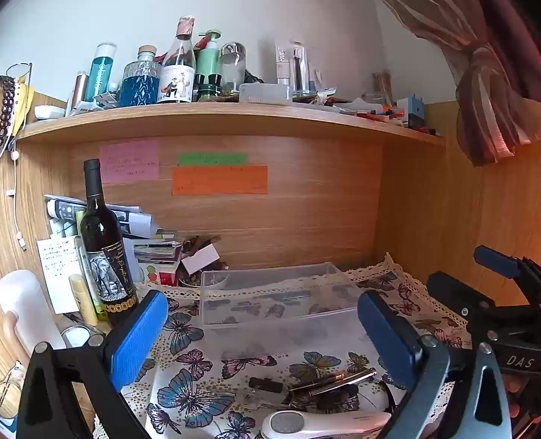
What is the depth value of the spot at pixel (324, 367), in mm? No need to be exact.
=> Maybe 267 millimetres.
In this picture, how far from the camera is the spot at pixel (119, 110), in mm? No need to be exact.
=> It's roughly 209 millimetres from the lens.
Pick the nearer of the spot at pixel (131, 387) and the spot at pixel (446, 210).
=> The spot at pixel (131, 387) is closer.
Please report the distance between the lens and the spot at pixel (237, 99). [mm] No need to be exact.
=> Estimated at 260 millimetres.
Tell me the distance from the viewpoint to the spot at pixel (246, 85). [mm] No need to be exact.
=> The depth is 229 millimetres.
